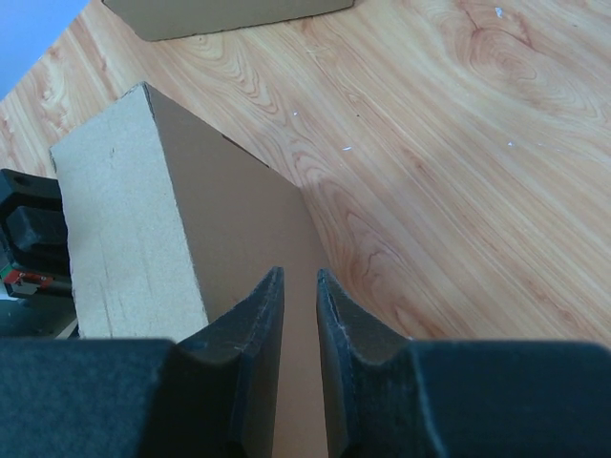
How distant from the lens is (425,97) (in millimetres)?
306

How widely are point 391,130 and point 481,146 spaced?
7.1cm

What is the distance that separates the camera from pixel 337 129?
1.079 ft

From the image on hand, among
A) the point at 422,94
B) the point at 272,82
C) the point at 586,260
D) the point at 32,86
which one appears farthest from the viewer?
the point at 32,86

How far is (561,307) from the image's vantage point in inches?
9.64

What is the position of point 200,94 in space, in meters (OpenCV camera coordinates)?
(-0.110, -0.141, 0.395)

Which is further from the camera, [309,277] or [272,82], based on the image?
[272,82]

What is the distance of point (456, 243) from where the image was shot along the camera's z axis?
27.6 centimetres

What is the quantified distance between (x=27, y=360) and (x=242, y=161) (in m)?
0.22

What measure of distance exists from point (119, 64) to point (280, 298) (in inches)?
17.92

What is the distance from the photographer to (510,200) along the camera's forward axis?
268mm

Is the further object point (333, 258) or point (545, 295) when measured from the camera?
point (333, 258)

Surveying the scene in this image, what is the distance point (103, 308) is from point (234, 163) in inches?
4.37

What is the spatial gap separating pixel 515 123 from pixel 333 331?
0.26 m

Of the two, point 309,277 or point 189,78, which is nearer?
point 309,277

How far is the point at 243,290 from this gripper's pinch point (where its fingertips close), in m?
0.03

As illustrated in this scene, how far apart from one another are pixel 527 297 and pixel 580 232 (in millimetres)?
56

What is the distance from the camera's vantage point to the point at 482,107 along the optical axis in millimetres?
288

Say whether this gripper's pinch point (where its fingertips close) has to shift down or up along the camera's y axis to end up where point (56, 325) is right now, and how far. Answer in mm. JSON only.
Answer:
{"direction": "down", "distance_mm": 38}

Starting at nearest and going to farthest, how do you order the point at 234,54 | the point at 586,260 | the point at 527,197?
the point at 586,260 < the point at 527,197 < the point at 234,54

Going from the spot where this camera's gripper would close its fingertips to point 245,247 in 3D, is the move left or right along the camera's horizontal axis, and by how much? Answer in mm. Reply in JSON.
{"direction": "left", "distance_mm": 22}

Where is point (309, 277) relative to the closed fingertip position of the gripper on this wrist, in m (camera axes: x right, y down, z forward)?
(0.011, 0.014, 0.102)

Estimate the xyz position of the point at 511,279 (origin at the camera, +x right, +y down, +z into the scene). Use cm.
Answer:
(14.6, 3.7, 25.9)

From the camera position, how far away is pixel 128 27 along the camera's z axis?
1.505 feet

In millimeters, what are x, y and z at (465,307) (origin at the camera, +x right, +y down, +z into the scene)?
(117, 58, 265)

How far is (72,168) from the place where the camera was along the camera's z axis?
18.1cm

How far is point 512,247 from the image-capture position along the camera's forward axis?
0.860 feet
